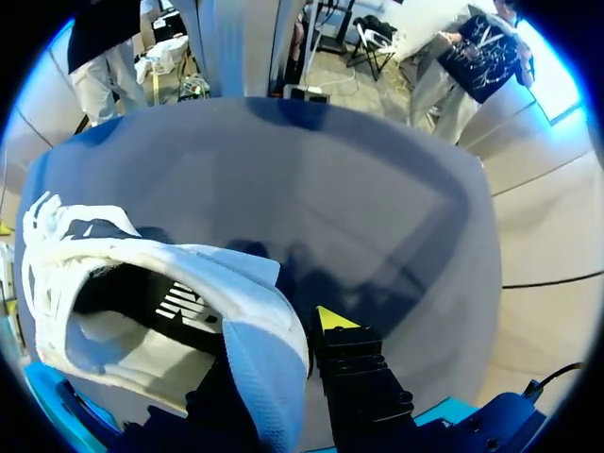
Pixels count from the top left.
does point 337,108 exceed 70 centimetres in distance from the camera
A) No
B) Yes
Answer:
A
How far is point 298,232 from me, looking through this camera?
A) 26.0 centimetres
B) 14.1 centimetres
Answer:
A
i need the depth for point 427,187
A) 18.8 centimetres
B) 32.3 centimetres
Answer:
B
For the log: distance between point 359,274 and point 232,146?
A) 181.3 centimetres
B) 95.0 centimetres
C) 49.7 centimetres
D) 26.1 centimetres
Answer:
D
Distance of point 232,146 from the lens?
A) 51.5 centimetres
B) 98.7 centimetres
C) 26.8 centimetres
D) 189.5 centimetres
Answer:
C
